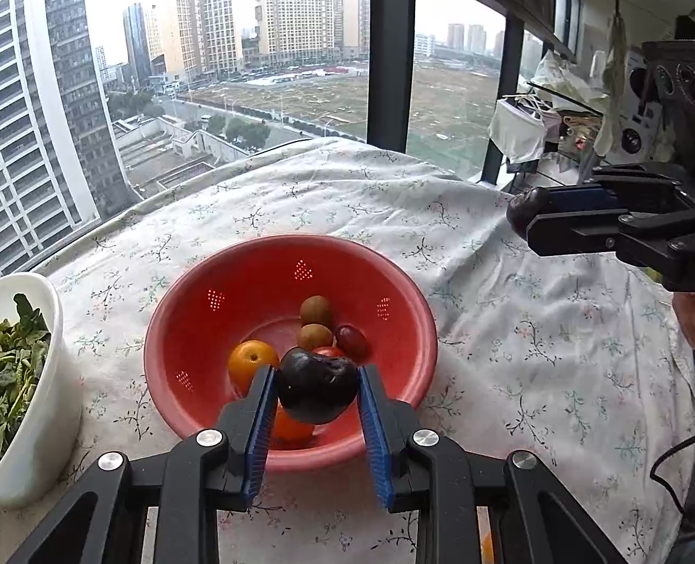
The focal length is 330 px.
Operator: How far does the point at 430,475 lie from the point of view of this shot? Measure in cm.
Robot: approximately 6.8cm
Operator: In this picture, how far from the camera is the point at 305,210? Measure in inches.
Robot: approximately 18.9in
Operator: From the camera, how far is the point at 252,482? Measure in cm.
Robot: approximately 6.8cm
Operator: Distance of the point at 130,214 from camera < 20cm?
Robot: no
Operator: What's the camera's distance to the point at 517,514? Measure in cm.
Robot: approximately 5.2cm
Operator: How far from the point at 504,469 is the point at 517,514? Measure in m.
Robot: approximately 0.016m
